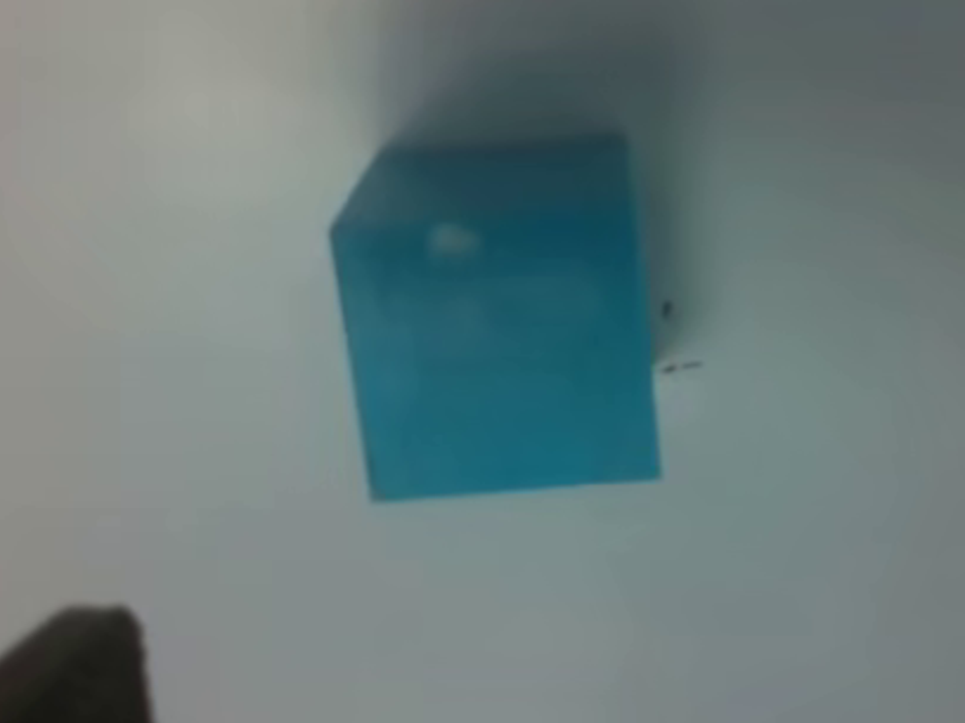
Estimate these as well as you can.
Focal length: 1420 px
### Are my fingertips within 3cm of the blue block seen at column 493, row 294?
no

